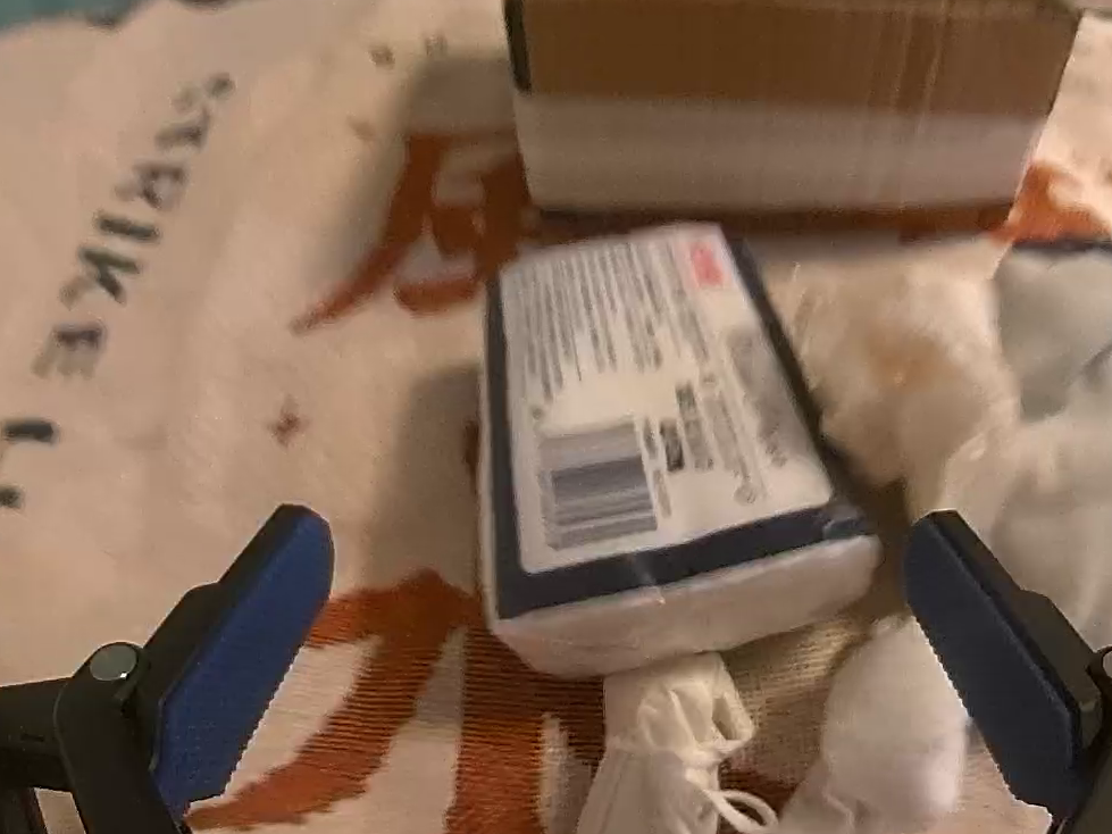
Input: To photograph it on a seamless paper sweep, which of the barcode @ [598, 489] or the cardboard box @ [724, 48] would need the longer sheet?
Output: The cardboard box.
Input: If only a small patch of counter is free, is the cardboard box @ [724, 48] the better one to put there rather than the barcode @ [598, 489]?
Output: No.
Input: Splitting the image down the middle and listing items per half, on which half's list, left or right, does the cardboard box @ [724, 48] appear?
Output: Right.
